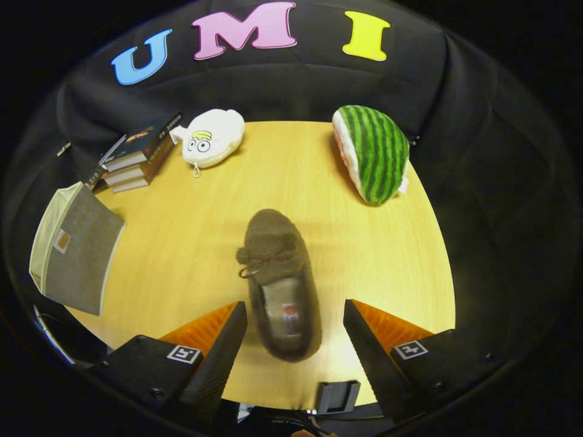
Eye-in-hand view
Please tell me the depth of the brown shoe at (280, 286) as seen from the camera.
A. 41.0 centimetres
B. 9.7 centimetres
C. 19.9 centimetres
C
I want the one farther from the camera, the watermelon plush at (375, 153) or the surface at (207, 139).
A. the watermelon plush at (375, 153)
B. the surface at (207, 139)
B
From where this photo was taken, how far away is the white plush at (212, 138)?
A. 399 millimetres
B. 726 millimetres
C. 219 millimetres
A
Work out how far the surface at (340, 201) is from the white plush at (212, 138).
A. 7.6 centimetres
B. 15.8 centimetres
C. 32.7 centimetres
C
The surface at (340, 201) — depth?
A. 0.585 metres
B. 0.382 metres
B
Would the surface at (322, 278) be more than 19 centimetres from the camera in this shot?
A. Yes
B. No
A
